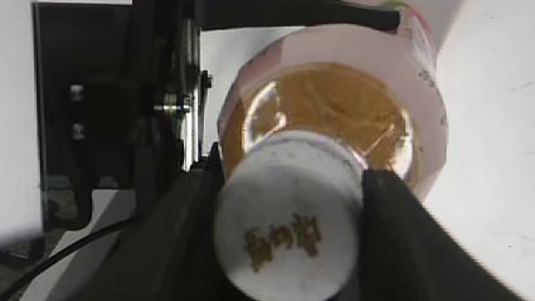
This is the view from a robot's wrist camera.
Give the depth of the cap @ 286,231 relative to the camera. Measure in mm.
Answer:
114
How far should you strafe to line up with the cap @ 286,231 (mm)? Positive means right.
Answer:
-1
